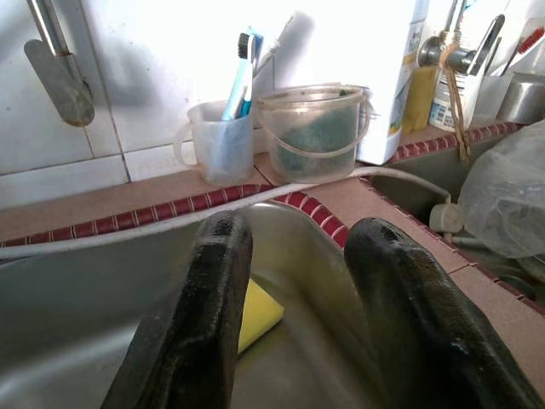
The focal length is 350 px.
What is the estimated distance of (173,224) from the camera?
1.128 feet

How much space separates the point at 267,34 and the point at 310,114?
84mm

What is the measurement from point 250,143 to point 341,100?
0.108 meters

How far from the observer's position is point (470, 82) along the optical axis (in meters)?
0.487

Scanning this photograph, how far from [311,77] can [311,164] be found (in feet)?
0.479

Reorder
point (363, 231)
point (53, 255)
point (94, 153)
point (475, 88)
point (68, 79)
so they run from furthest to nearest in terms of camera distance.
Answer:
point (475, 88)
point (94, 153)
point (53, 255)
point (68, 79)
point (363, 231)

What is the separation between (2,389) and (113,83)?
323 millimetres

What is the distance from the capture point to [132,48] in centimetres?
33.8

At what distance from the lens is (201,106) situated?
1.278 ft

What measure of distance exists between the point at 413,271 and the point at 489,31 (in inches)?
19.36

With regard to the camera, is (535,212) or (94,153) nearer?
(94,153)

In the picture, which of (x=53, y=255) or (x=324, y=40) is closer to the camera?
(x=53, y=255)

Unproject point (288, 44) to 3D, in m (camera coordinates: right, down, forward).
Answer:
(0.017, -0.191, 0.408)

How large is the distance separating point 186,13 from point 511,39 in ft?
1.418

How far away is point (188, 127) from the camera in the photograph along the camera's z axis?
1.314 feet

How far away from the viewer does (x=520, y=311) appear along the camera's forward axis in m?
0.248

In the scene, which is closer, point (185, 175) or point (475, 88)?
point (185, 175)

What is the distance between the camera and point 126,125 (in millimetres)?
372

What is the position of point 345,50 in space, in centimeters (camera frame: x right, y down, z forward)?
(8.4, -18.1, 40.0)

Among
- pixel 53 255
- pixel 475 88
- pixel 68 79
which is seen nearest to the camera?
pixel 68 79

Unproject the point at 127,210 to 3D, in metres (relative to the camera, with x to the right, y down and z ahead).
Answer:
(-0.154, 0.006, 0.357)

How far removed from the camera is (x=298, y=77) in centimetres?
43.6

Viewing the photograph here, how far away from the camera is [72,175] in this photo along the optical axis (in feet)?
1.219
